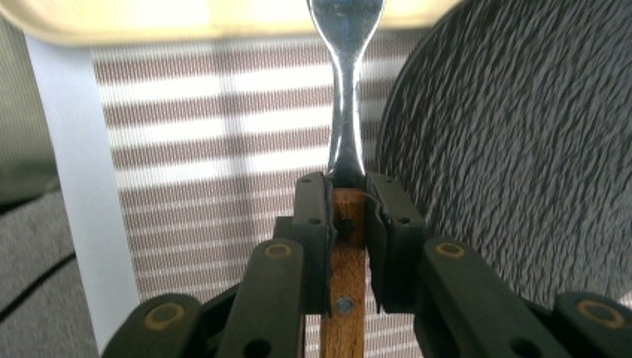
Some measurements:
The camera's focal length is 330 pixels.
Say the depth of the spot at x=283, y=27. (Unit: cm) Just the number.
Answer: 17.3
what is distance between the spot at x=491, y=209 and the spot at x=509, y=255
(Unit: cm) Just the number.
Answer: 3.4
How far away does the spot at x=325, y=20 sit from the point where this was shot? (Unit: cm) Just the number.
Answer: 9.2
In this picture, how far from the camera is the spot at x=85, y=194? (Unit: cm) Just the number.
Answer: 17.5
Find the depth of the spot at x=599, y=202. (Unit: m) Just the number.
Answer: 0.207
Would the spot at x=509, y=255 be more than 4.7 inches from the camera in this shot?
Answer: yes
